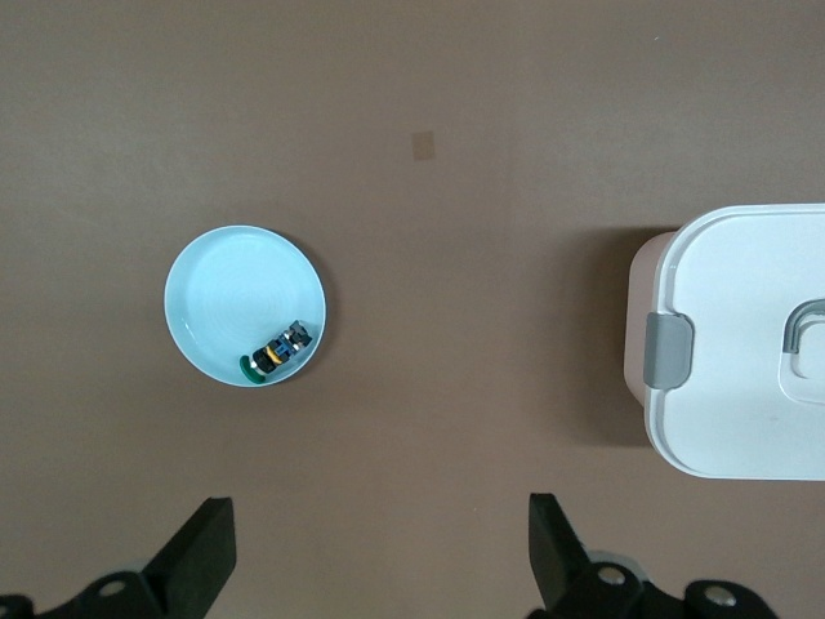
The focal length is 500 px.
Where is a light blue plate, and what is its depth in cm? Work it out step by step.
Location: (239, 284)
Edge pixels: (165, 306), (325, 306)
Size in pixels = 325 - 165 = 160 px
Real size ≈ 18.6 cm
Depth = focal length × real size / size in pixels = 500 × 18.6 / 160 = 58.1 cm
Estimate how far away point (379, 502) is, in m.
0.618
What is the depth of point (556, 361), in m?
0.579
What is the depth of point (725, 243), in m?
0.400
